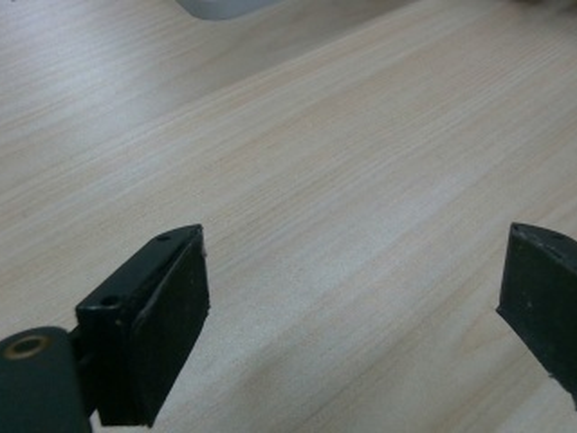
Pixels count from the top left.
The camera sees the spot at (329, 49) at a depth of 8.6 inches.
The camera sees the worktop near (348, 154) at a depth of 6.8 inches.
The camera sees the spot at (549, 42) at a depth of 8.4 inches.
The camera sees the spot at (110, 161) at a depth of 7.0 inches.
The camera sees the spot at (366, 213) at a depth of 6.1 inches.
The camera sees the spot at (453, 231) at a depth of 5.8 inches.
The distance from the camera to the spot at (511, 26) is 8.8 inches.
